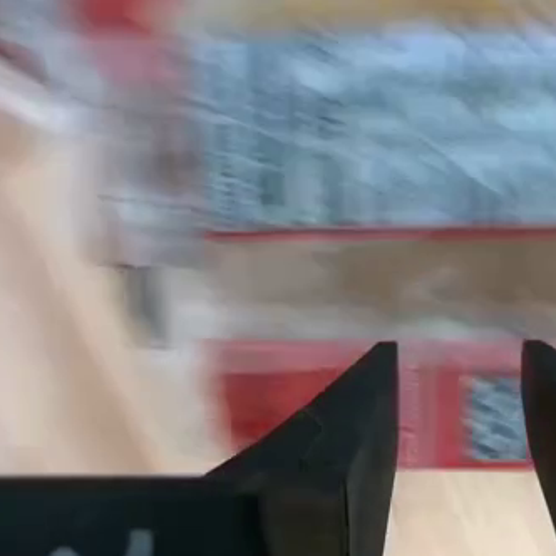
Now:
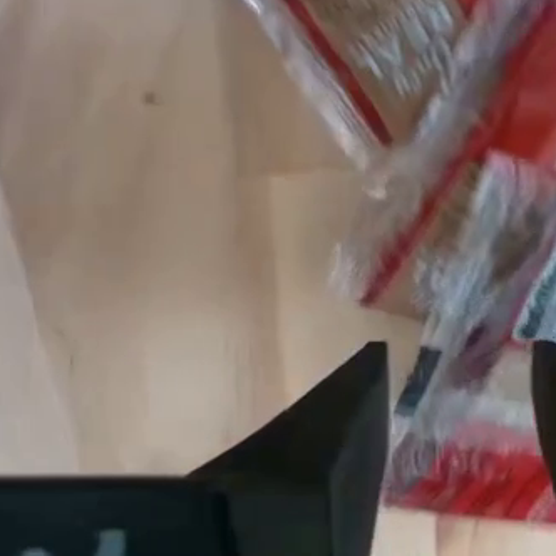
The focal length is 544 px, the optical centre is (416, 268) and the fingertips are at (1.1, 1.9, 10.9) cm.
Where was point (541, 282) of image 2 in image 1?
[215, 157]
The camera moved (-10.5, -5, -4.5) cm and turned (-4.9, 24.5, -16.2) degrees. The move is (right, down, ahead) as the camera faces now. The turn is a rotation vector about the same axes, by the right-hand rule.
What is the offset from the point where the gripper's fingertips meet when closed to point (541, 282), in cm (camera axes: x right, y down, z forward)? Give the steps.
Match in image 1: (215, 157)
Lens distortion: small
Corrected for the turn = (215, 157) rotated by (4.9, -24.5, 16.2) degrees = (-65, -45)
Shift in x = -65 - 541 = -606 px
Pixels from centre = -65 - 416 = -481 px
Depth = (focal length · move right - pixels from centre · move ahead) / shift = (544 · (-10.5) - (-481) · (-4.5)) / (-606) = (-5712 - 2164.5) / (-606) = -7876.5 / (-606) = 13.0 cm
Right of the camera = (x - centre x) · depth / focal length = (541 - 416) · 13.0 / 544 = 3.0 cm
Down from the camera = (y - centre y) · depth / focal length = (282 - 268) · 13.0 / 544 = 0.3 cm
Offset = (right, down, depth) - fingertips = (3.0, 0.3, 13.0) - (1.1, 1.9, 10.9) = (1.9, -1.6, 2.1) cm
Would the fingertips close on that exact spot? no
